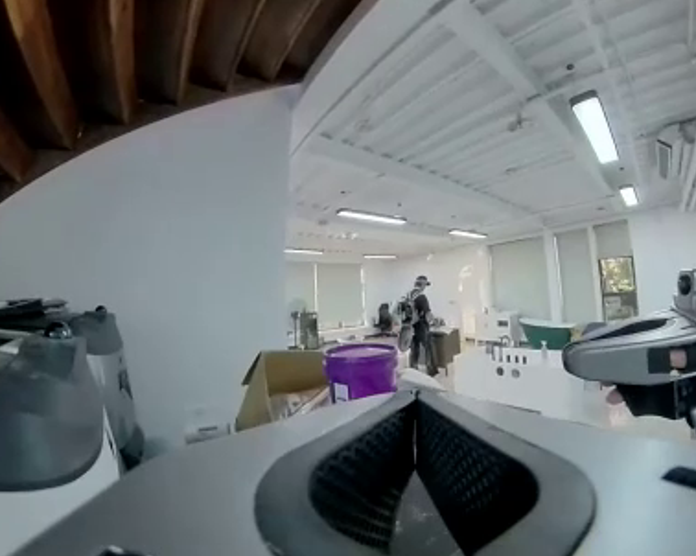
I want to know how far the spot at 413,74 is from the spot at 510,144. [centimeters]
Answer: 138.5 cm
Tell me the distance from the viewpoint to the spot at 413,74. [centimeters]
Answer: 157.9 cm
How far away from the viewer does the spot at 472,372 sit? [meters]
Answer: 3.565 m
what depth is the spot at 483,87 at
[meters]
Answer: 1.584 m
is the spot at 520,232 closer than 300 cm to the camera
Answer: No
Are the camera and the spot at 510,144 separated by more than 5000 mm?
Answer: No
